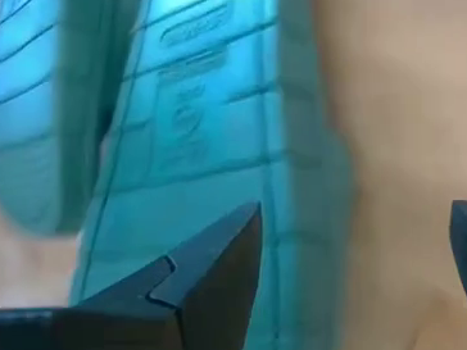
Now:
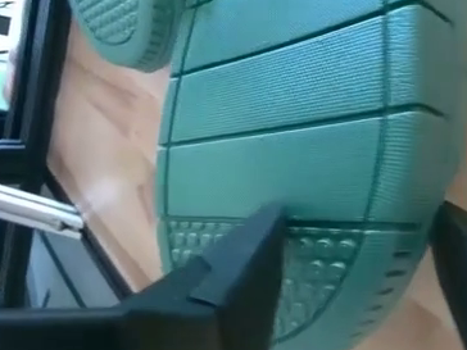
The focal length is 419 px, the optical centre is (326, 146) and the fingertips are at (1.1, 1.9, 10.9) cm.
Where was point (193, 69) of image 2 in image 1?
[104, 251]
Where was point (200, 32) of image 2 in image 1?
[110, 218]
